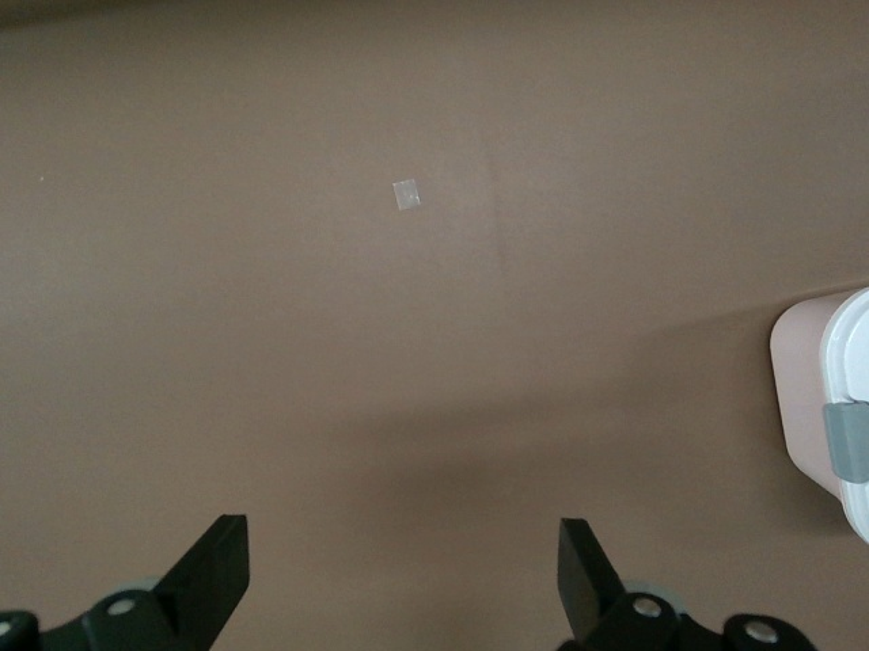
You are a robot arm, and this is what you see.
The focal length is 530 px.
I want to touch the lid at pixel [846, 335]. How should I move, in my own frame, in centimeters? right 33.5 cm, up 3.7 cm and forward 25.7 cm
